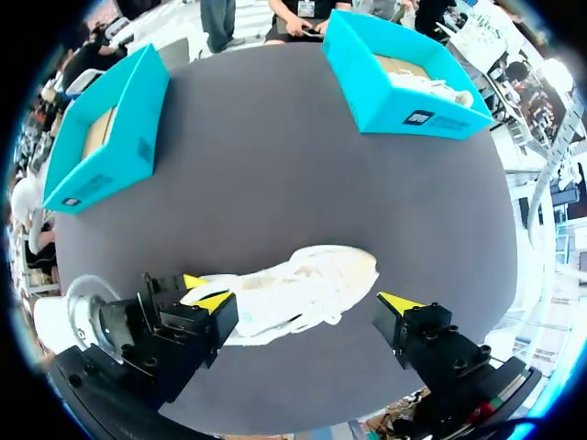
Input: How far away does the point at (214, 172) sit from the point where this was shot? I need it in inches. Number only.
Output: 11.5
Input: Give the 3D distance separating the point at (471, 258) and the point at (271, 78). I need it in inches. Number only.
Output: 25.1
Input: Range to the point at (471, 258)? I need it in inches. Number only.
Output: 13.8
